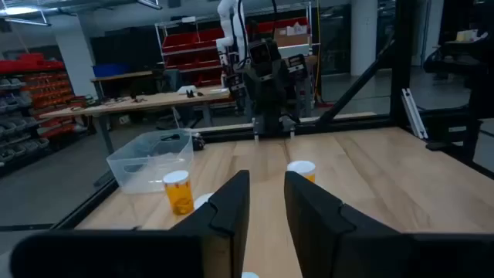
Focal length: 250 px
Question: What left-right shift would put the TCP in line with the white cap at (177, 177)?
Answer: About 13.2 cm left, I think.

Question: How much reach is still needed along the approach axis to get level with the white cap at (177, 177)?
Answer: Around 28.0 cm forward.

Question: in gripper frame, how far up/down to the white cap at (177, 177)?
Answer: The gripper should go 14.6 cm down.

